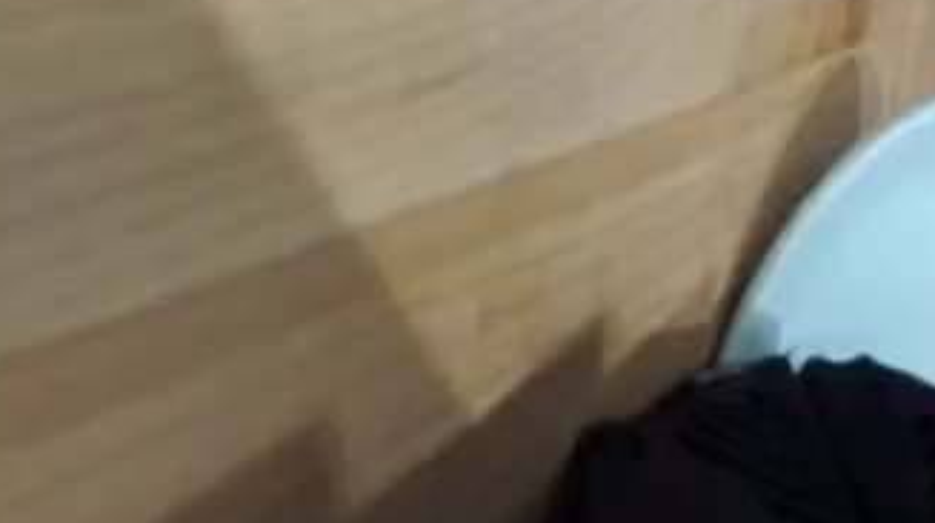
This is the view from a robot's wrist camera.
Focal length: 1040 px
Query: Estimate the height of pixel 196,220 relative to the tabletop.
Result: ~0.0 inches
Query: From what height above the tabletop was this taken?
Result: ~2.2 inches
